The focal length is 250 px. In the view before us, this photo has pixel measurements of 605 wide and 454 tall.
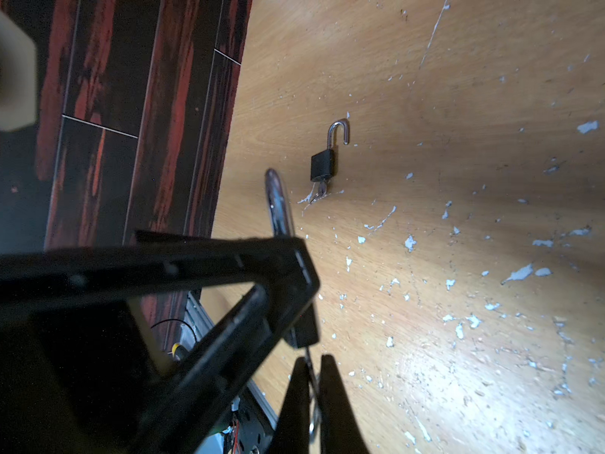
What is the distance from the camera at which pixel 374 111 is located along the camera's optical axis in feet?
0.81

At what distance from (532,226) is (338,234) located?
0.16 m

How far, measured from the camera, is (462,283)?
17.1 cm

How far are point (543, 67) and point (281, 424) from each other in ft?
0.73

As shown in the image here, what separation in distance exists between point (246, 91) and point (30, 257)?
532mm

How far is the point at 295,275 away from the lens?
0.07 meters

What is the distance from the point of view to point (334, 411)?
2.57 inches

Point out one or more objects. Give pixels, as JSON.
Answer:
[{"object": "thin key", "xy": [308, 356]}]

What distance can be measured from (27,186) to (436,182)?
63.2 cm

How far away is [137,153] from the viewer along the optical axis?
1.760ft

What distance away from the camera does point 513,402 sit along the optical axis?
0.471ft

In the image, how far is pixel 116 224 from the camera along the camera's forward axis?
0.54 metres

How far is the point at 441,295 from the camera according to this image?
0.594 ft

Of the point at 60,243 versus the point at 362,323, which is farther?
the point at 60,243

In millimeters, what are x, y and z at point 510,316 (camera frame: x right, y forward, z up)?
(126, 148, -51)

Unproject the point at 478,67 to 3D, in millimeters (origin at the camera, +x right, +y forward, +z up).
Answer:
(128, 176, 108)

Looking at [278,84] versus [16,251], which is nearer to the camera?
[278,84]

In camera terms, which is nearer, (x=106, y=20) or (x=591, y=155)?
(x=591, y=155)
